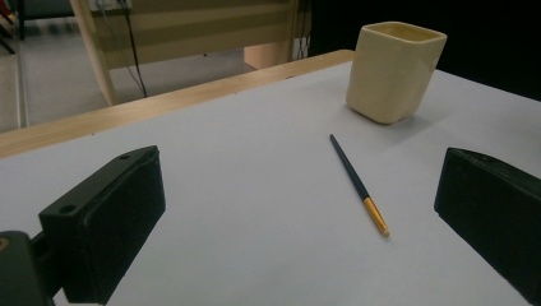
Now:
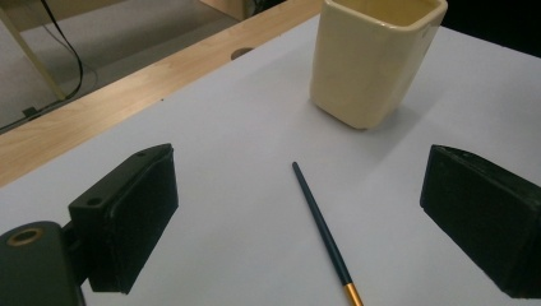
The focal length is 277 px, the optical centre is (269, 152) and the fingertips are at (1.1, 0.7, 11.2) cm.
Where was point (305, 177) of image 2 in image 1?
[340, 145]
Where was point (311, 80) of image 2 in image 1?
[347, 89]
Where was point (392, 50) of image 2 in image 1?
[406, 56]
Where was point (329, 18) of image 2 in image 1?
[363, 39]
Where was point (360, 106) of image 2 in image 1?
[383, 102]
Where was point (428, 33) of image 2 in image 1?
[432, 51]
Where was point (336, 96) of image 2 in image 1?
[365, 96]
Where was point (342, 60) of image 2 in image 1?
[371, 67]
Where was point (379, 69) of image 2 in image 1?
[397, 71]
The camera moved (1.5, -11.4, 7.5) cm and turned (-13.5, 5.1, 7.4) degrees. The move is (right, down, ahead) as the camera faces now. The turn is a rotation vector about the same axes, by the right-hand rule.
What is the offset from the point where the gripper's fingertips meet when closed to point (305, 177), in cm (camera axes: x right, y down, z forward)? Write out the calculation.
In image 1: (340, 145)
Lens distortion: small
Corrected for the turn = (340, 145) rotated by (13.5, -5.1, -7.4) degrees = (311, 71)
Parallax in y = 71 − 177 = -106 px
Pixels from centre = 71 − 152 = -81 px
Depth = (focal length × move down − pixels from centre × move ahead) ÷ parallax = (277 × (-11.4) − (-81) × 7.5) ÷ (-106) = (-3157.8 − (-607.5)) ÷ (-106) = -2550.3 ÷ (-106) = 24.1 cm
Right of the camera = (x − centre x) × depth ÷ focal length = (305 − 269) × 24.1 ÷ 277 = 3.1 cm
Down from the camera = (y − centre y) × depth ÷ focal length = (177 − 152) × 24.1 ÷ 277 = 2.2 cm
From the fingertips = (right, down, depth) − fingertips = (3.1, 2.2, 24.1) − (1.1, 0.7, 11.2) = (2.0, 1.5, 12.9) cm
Between the fingers? no
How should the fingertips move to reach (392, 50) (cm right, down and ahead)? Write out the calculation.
In image 1: (406, 56)
Lens distortion: small
Corrected for the turn = (406, 56) rotated by (13.5, -5.1, -7.4) degrees = (373, -37)
Parallax in y = -37 − 50 = -87 px
Pixels from centre = -37 − 152 = -189 px
Depth = (focal length × move down − pixels from centre × move ahead) ÷ parallax = (277 × (-11.4) − (-189) × 7.5) ÷ (-87) = (-3157.8 − (-1417.5)) ÷ (-87) = -1740.3 ÷ (-87) = 20.0 cm
Right of the camera = (x − centre x) × depth ÷ focal length = (392 − 269) × 20.0 ÷ 277 = 8.9 cm
Down from the camera = (y − centre y) × depth ÷ focal length = (50 − 152) × 20.0 ÷ 277 = -7.4 cm
From the fingertips = (right, down, depth) − fingertips = (8.9, -7.4, 20.0) − (1.1, 0.7, 11.2) = (7.8, -8.1, 8.8) cm
Between the fingers? no
